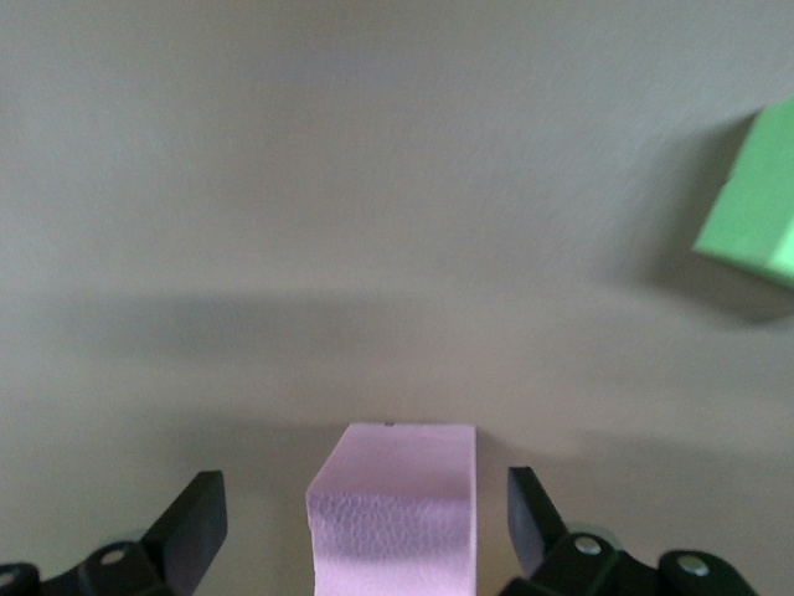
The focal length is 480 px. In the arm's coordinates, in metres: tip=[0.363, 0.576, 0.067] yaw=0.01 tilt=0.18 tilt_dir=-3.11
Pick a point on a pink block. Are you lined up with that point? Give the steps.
Pink block: pixel (395, 504)
Going straight down, the gripper lands at: (401, 407)
Offset right in the image ≈ 0.008 m
Offset up in the image ≈ -0.013 m
Image right, in the arm's axes = (cos(yaw), sin(yaw)) = (cos(0.01), sin(0.01)) = (1.000, 0.010)
Image up, in the arm's axes = (-sin(yaw), cos(yaw)) = (-0.010, 1.000)
Move = offset right × image right + offset up × image up = 0.008 × (1.000, 0.010) + (-0.013) × (-0.010, 1.000) = (0.008, -0.013) m
New position = tip + move = (0.363, 0.576) + (0.008, -0.013) = (0.371, 0.563) m
Distance to move = √(0.008² + (-0.013)²) = 0.015 m
Lined up (within 0.02 m)? 0.015 < 0.02, so yes
